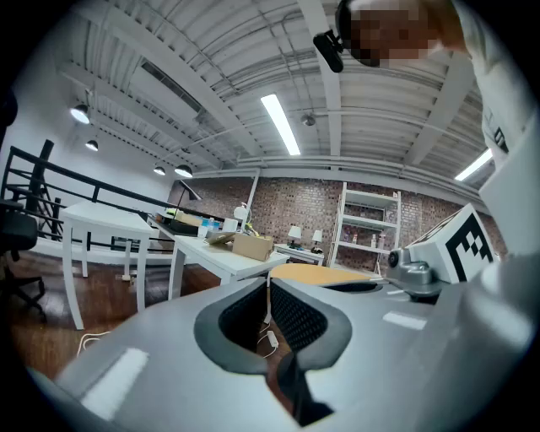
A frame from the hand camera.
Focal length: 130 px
<question>Which is nearer in depth, the spot at (374, 131) or the spot at (250, 114)?</question>
<answer>The spot at (374, 131).</answer>
<question>Which is nearer in depth, the spot at (230, 164) or the spot at (299, 101)?</question>
<answer>The spot at (299, 101).</answer>
<question>Which is nearer in depth, the spot at (243, 208) or the spot at (298, 122)?</question>
<answer>The spot at (243, 208).</answer>
